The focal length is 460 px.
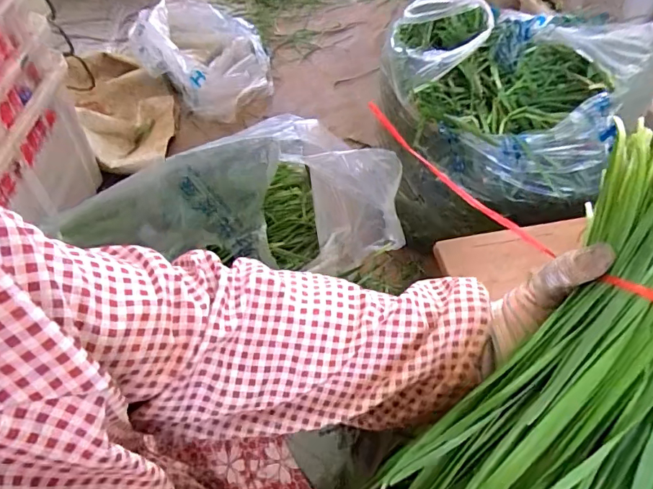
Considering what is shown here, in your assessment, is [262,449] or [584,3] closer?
[262,449]

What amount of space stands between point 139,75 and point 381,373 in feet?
4.963

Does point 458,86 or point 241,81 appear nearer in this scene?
point 458,86

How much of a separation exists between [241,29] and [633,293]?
5.597ft

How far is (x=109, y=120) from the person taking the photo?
4.486 ft

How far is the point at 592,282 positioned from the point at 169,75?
150.2 cm

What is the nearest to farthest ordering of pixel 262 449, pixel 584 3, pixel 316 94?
1. pixel 262 449
2. pixel 584 3
3. pixel 316 94

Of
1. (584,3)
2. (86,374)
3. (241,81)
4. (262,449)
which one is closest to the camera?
(86,374)

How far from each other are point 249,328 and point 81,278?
0.113 metres

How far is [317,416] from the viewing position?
1.089 ft

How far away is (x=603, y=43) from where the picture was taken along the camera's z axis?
780mm

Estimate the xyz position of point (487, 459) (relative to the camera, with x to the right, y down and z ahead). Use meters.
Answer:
(0.090, 0.120, 0.258)

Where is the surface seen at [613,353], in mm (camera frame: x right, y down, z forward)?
(159, 61, 253)

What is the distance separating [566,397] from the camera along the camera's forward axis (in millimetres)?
253

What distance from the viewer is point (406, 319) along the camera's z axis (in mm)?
333

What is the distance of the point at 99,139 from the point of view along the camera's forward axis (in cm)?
131.5

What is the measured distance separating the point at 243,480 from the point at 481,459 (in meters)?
0.201

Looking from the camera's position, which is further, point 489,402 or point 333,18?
point 333,18

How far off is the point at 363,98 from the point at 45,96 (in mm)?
926

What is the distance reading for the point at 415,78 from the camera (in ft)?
2.664

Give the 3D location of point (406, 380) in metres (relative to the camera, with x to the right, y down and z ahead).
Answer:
(0.055, 0.094, 0.318)

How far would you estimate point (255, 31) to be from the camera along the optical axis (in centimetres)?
170.1

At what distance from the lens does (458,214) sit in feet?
3.281
